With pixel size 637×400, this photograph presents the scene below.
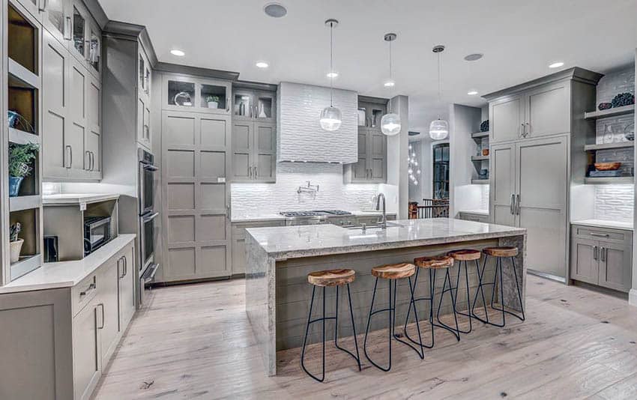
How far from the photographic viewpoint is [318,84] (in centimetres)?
502

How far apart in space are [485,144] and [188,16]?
5.55 meters

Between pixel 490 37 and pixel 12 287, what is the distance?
4.38m

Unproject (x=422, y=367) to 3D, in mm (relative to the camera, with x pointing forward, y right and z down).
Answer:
(2416, 777, 1254)

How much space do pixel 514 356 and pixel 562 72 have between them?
12.8 ft

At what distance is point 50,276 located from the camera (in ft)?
6.07

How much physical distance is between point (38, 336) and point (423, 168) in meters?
10.4

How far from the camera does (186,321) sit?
327 cm

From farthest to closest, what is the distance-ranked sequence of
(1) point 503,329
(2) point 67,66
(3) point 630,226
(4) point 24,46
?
(3) point 630,226
(1) point 503,329
(2) point 67,66
(4) point 24,46

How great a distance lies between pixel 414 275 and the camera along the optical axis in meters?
3.15

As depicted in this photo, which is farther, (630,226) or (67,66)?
(630,226)

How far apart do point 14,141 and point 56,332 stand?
105 centimetres

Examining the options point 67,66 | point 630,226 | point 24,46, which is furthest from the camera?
point 630,226

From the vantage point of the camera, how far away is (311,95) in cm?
506

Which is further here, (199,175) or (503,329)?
(199,175)

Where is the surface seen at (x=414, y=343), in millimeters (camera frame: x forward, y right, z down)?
(2783, 830, 1238)

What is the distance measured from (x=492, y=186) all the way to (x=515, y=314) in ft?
8.89

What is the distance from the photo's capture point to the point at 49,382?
170cm

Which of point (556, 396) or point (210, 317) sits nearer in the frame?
point (556, 396)

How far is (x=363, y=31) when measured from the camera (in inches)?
129

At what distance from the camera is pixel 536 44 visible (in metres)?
3.57

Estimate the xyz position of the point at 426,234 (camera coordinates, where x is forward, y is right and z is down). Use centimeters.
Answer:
(295, 99, 32)

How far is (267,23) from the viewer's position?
3.13 m
